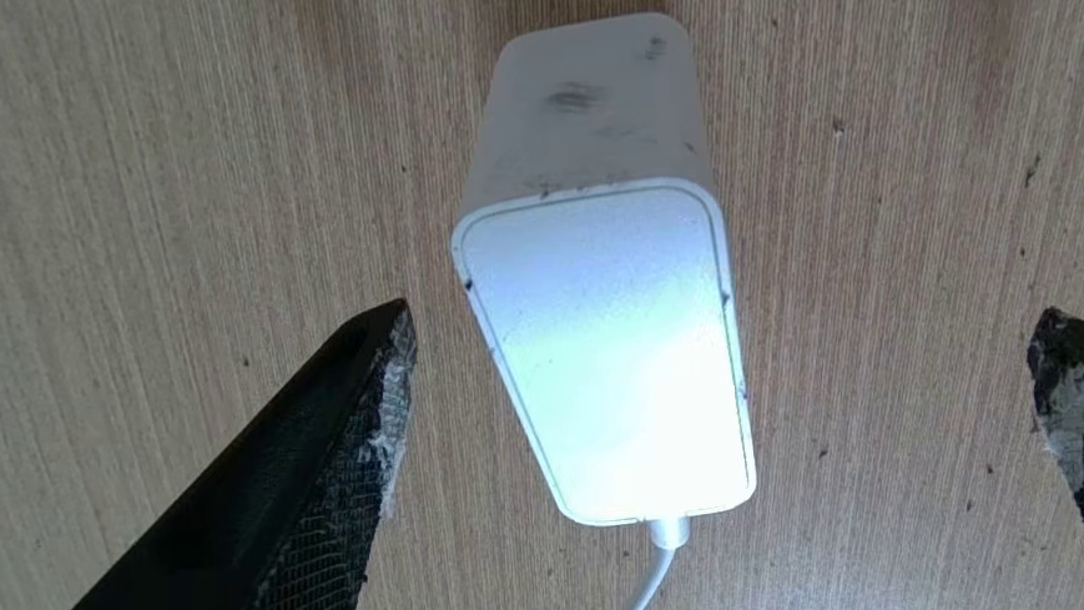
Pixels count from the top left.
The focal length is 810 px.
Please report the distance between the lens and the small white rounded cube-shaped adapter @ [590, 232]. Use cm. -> 8.1 cm
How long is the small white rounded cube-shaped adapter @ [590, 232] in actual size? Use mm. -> 67 mm
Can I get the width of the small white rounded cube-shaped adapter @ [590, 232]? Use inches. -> 1.1 in
